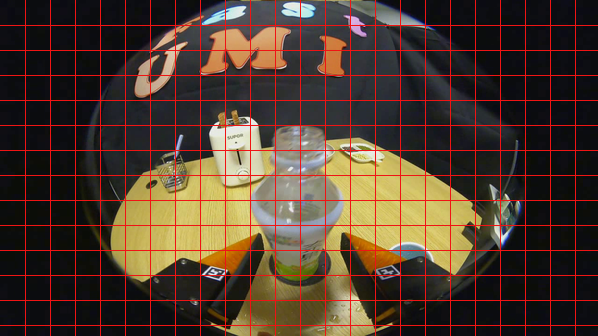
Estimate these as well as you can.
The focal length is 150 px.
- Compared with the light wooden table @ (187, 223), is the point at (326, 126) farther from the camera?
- Yep.
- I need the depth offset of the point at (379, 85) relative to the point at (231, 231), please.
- 18.8 inches.
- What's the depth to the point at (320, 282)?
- 6.8 inches.
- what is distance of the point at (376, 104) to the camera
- 31.3 inches.
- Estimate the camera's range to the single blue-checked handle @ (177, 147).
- 13.1 inches.
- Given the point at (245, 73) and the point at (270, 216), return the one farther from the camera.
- The point at (245, 73).
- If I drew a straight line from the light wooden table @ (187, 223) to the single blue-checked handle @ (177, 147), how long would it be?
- 10.4 inches.
